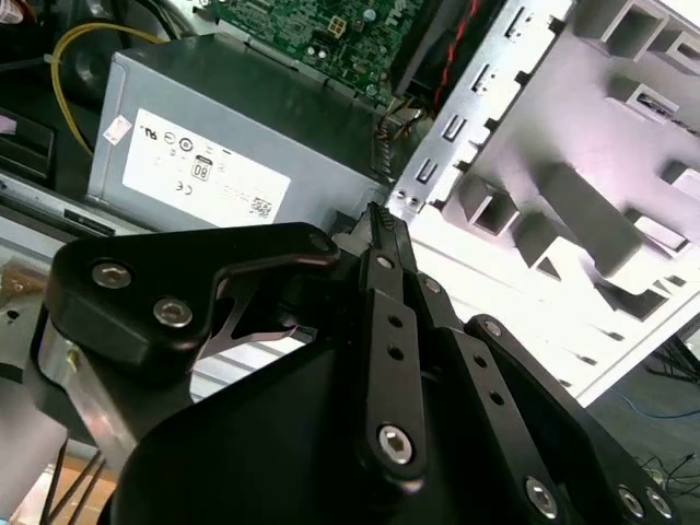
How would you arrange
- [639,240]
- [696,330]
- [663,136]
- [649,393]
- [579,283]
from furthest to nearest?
[649,393] → [696,330] → [579,283] → [663,136] → [639,240]

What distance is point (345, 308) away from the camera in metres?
0.112

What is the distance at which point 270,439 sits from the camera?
65 mm

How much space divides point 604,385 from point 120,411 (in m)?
0.542

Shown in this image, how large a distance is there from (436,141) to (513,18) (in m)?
0.053

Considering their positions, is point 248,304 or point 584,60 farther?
point 584,60

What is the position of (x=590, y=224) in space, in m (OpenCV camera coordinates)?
(0.159, -0.023, 0.284)

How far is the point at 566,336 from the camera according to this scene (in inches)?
17.81

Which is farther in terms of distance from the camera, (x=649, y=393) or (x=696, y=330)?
(x=649, y=393)

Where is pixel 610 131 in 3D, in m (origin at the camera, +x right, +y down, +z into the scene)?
(0.205, -0.100, 0.336)

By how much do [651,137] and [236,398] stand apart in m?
0.389

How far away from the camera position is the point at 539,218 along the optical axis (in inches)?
14.81

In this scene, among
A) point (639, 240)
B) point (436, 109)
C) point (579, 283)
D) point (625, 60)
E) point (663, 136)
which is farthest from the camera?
point (579, 283)

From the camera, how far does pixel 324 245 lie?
118 millimetres

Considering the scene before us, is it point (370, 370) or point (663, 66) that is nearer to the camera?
point (370, 370)

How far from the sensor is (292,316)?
0.112 m

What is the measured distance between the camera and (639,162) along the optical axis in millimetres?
347

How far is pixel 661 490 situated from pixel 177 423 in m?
0.093

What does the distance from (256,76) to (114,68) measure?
0.297 feet

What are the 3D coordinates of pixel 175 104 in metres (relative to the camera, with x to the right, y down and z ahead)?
(-0.080, -0.071, 0.199)

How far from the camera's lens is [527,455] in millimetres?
74

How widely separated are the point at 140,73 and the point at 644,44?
29.8 centimetres

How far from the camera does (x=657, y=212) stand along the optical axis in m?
0.367
